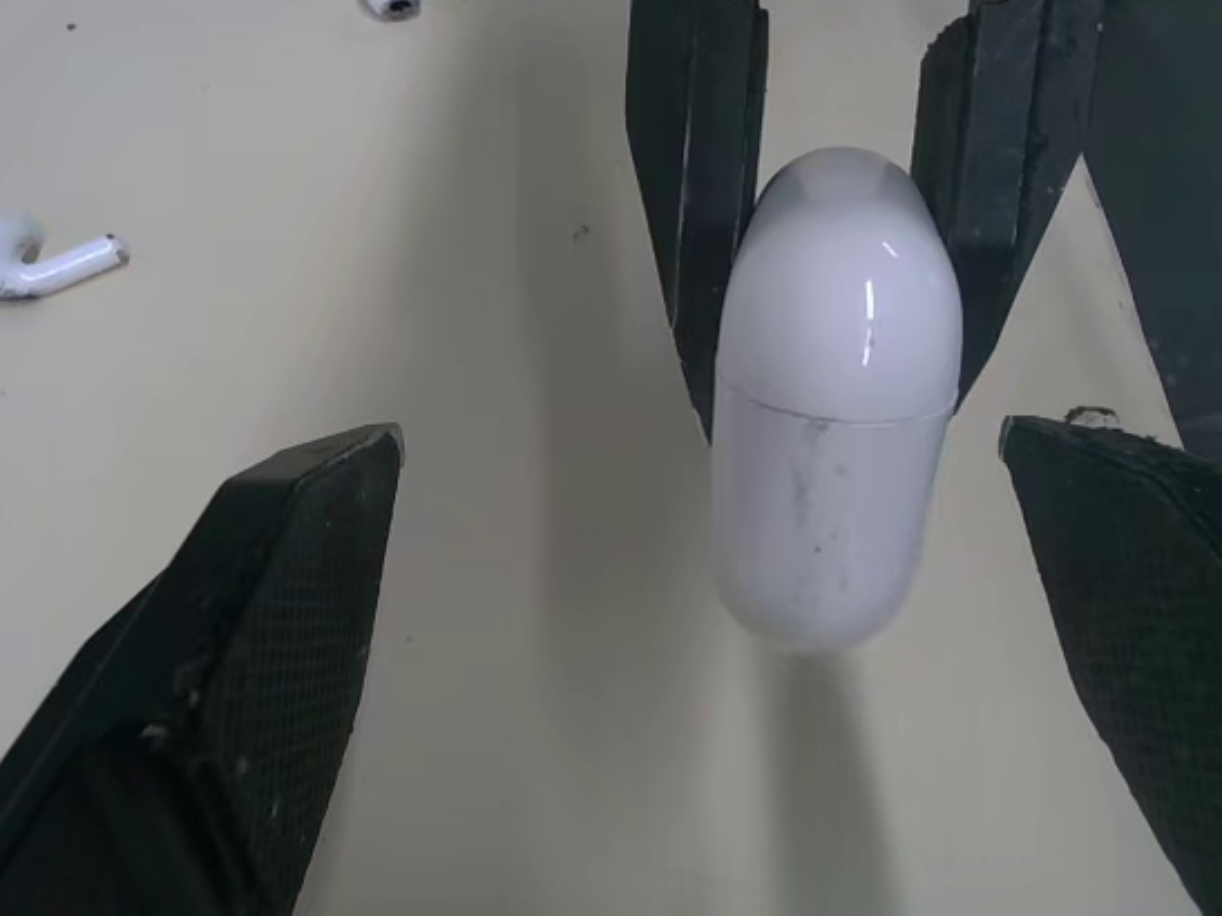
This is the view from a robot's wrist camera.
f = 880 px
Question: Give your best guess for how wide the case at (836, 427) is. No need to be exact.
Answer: About 2 cm

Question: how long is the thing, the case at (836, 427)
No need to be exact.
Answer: About 5 cm

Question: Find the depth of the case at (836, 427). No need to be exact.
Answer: About 8 cm

